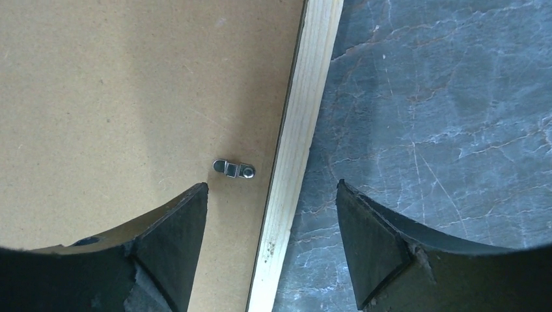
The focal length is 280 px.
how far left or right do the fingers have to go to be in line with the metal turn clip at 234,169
Left: 20 millimeters.
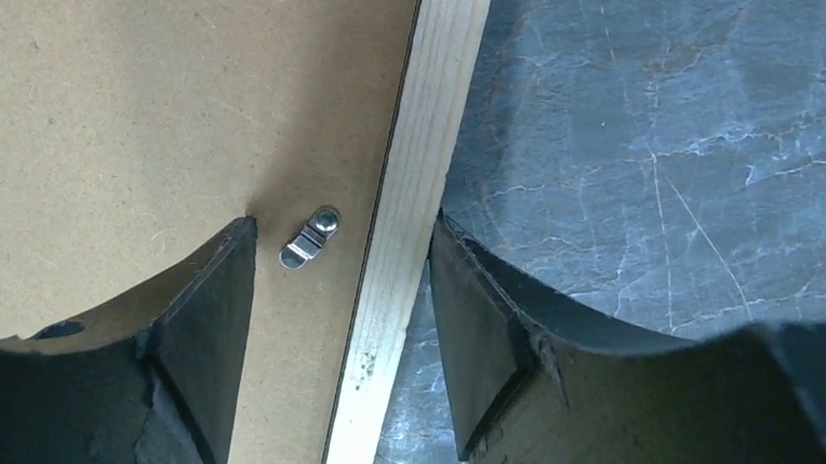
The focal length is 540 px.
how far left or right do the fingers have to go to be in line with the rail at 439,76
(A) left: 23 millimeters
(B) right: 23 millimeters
B
